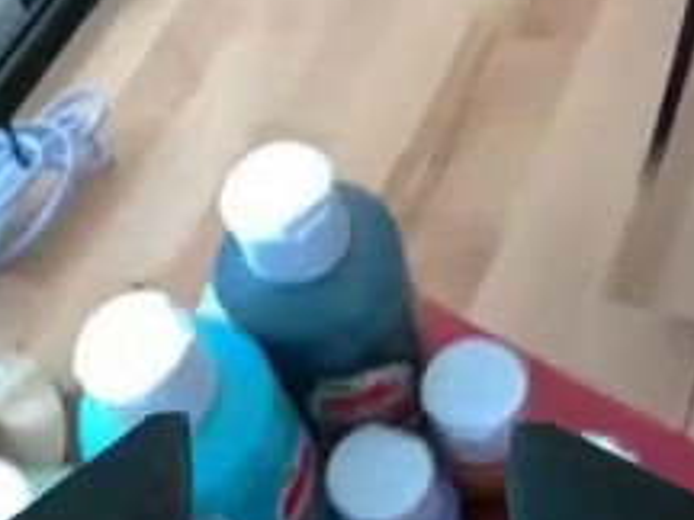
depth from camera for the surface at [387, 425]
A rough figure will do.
about 29 cm
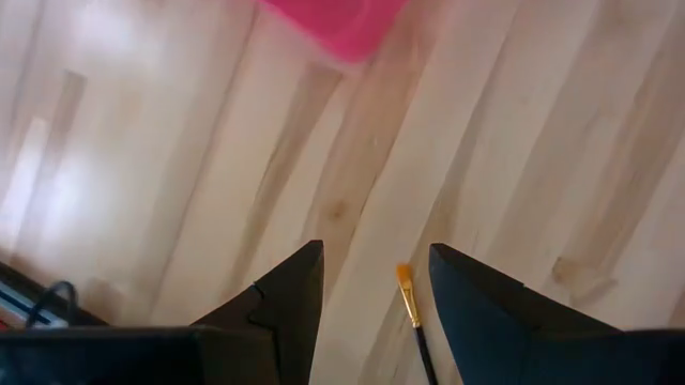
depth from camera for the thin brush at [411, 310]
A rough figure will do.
about 26 cm
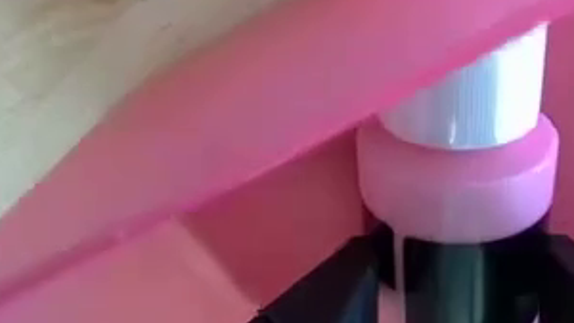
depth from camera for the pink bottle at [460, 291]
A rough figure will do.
about 9 cm
